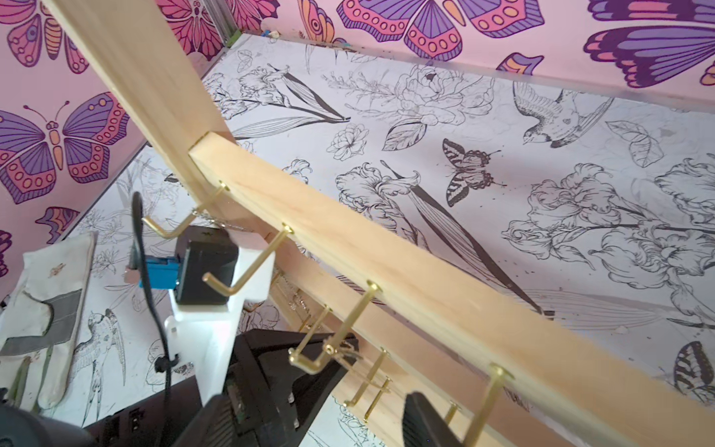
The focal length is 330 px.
measured depth of the pale glove @ (48, 314) (millimetres): 426
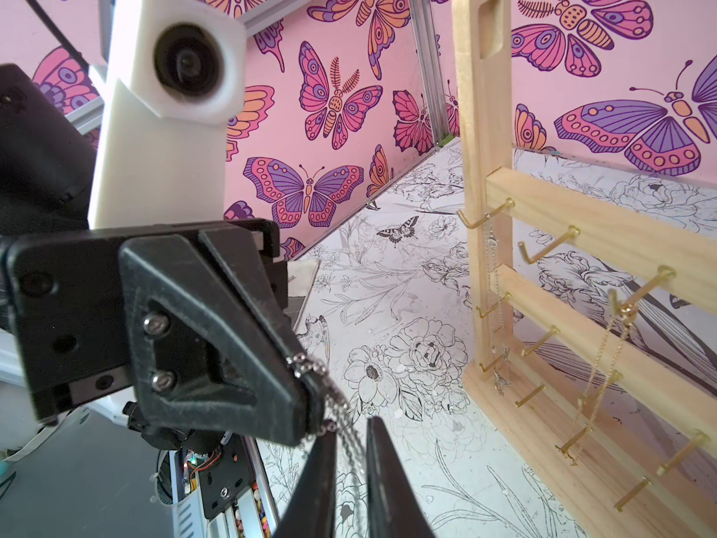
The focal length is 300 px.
measured depth of the surface at (49, 253) (millimetres): 91
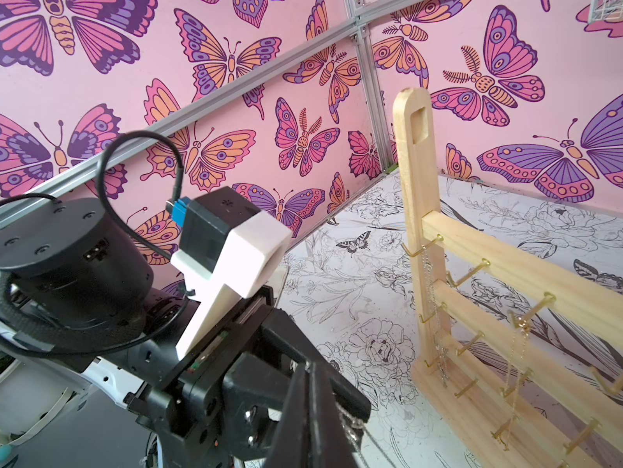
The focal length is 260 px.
measured depth of the surface at (133, 343) (millimetres): 166
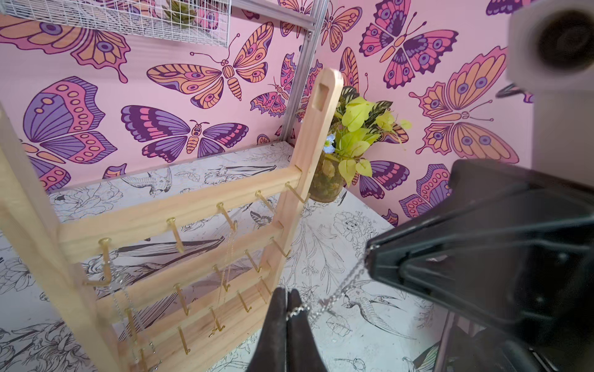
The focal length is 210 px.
measured depth of the surface at (94, 74) (millimetres): 417
